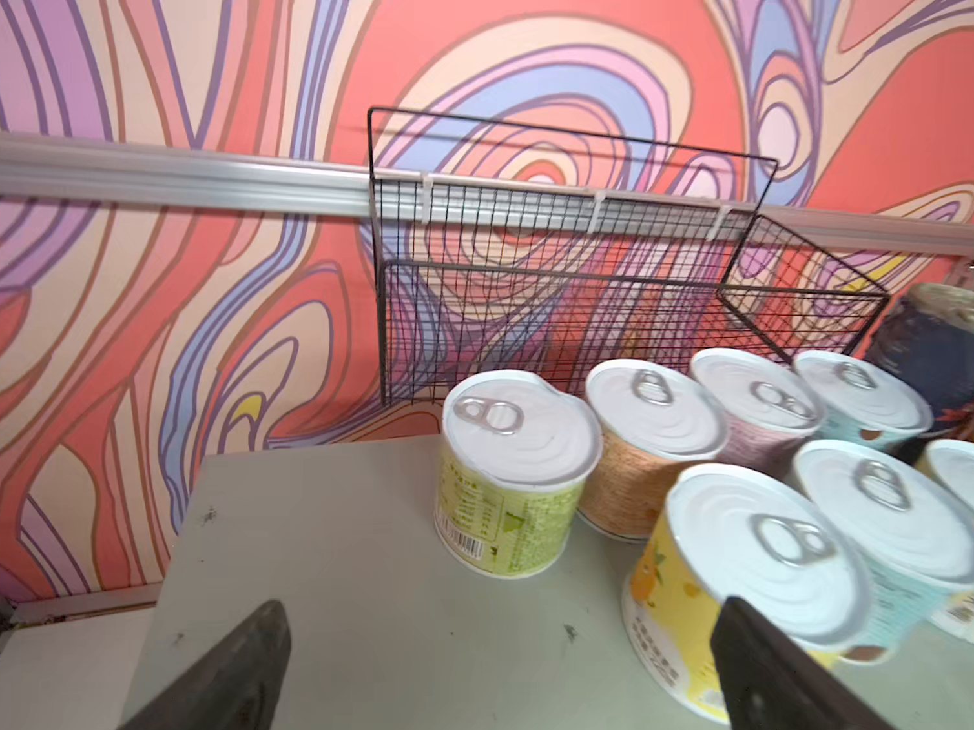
The gap from the gripper tips to the pink-labelled can at (x=774, y=410) is around 21.6 cm.
